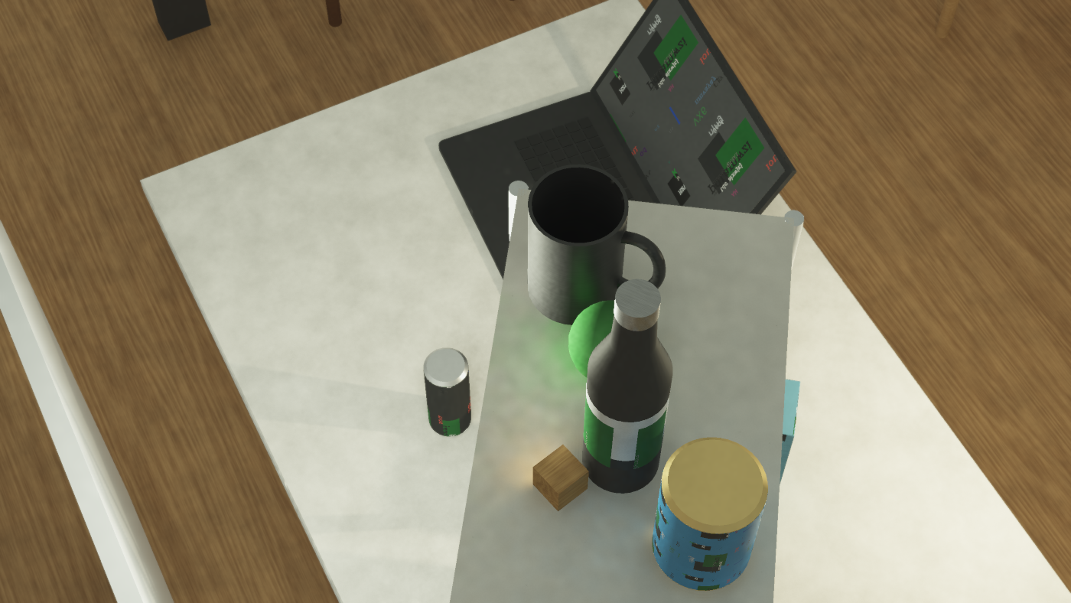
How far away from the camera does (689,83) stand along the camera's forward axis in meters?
2.143

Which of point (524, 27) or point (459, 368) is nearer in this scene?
point (459, 368)

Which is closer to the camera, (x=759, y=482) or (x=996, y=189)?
(x=759, y=482)

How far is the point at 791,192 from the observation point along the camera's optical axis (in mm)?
3232

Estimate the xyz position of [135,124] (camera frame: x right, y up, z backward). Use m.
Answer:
(-0.809, 0.358, -3.314)

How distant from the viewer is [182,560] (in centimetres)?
280.9

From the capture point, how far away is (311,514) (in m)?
1.967

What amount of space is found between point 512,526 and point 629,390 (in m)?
0.175

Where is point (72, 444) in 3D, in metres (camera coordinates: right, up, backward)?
(-0.431, -0.133, -1.526)

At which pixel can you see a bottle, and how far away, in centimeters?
[627, 394], 113.1 centimeters

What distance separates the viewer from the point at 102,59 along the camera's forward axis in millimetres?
3406

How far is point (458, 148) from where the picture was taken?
224.9 centimetres

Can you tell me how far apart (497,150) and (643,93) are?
21.4cm

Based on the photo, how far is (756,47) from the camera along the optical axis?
3.432m

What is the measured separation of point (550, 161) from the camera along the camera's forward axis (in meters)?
2.237

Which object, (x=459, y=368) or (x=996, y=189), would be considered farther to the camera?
(x=996, y=189)

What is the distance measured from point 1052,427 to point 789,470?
113.8 centimetres

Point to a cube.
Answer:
(560, 477)

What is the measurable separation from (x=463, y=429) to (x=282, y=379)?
0.795 feet
